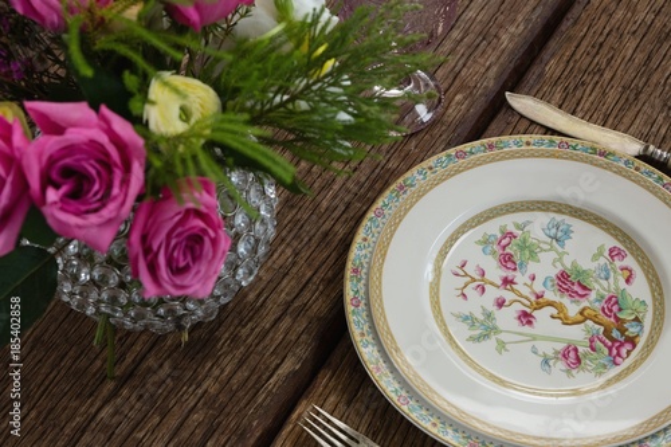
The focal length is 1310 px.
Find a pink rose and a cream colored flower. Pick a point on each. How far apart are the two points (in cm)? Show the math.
Pink rose: at (83, 169), depth: about 68.5 cm
Cream colored flower: at (179, 104), depth: about 70.7 cm
Offset across the image: about 6.0 cm
Depth offset = 70.7 - 68.5 = 2.2 cm
Straight-line distance = sqrt(offset across the image^2 + depth offset^2) = sqrt(6.0^2 + 2.2^2) = 6.4 cm
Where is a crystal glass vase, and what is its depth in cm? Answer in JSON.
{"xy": [172, 314], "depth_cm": 90.9}
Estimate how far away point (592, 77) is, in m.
1.092
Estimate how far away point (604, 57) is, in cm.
110.5
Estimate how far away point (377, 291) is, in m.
0.938
